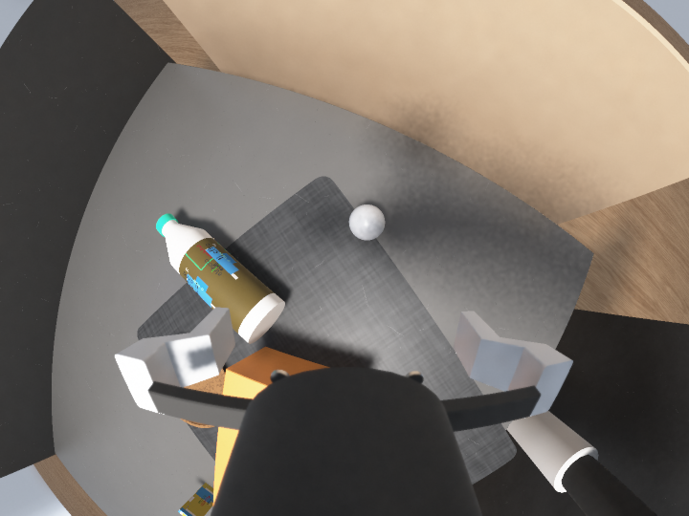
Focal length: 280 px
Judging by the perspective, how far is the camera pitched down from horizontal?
82°.
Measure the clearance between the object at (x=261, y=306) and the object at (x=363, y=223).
0.107 meters.
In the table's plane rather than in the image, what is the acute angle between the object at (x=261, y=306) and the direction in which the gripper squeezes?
37°.
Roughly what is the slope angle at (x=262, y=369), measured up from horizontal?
90°.
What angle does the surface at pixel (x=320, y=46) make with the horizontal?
90°.
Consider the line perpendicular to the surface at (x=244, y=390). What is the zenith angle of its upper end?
0°.
